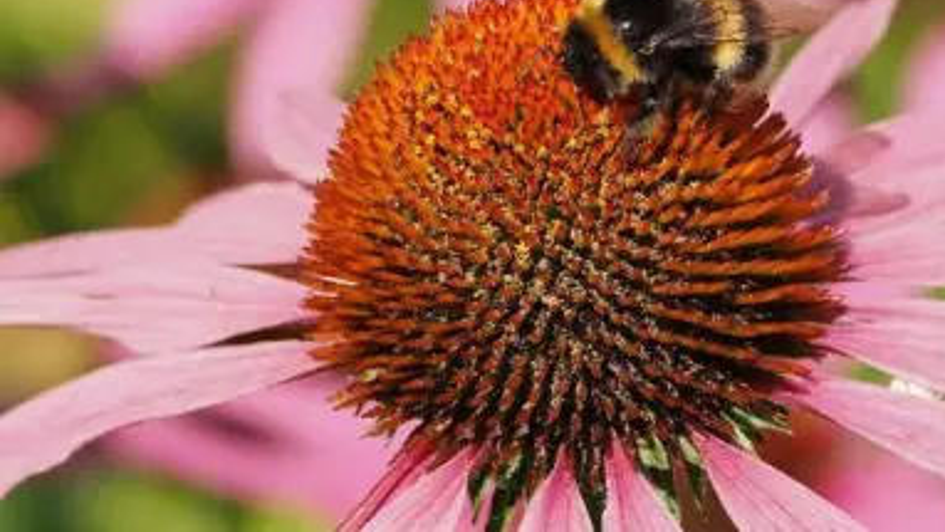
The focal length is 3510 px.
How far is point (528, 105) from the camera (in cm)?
22.8
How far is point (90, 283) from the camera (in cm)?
24.4
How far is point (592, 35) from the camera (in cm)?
22.8
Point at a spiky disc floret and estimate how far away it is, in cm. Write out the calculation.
Pixel: (560, 261)
Endpoints: (322, 186), (817, 350)
Size in pixels = sqrt((817 - 322)^2 + (350 - 186)^2) = 521 px
Actual size: about 3.4 cm
Distance from the camera = focal length * actual size / size in pixels = 3510 * 3.4 / 521 = 22.9 cm
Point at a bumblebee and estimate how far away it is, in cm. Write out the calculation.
Pixel: (684, 28)
Endpoints: (570, 72), (795, 1)
Size in pixels = sqrt((795 - 570)^2 + (72 - 1)^2) = 236 px
Actual size: about 1.6 cm
Distance from the camera = focal length * actual size / size in pixels = 3510 * 1.6 / 236 = 23.8 cm
